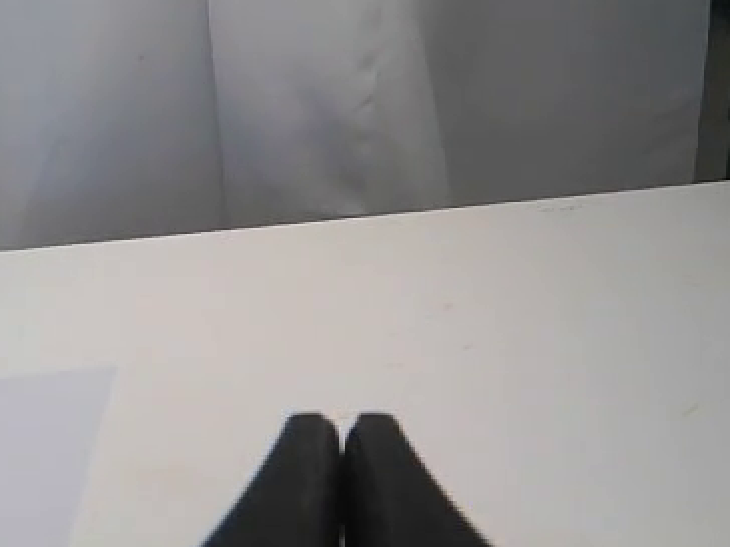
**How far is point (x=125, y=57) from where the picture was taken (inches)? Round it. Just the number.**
30

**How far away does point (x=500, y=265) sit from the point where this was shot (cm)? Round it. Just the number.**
61

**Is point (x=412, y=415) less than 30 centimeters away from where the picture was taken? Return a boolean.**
false

